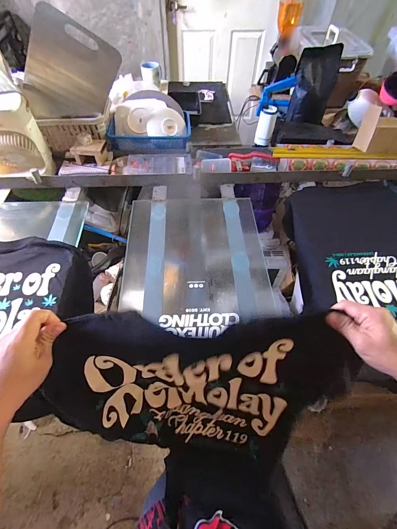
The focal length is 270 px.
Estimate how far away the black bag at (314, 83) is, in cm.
106.3
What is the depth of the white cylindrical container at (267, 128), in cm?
103.8
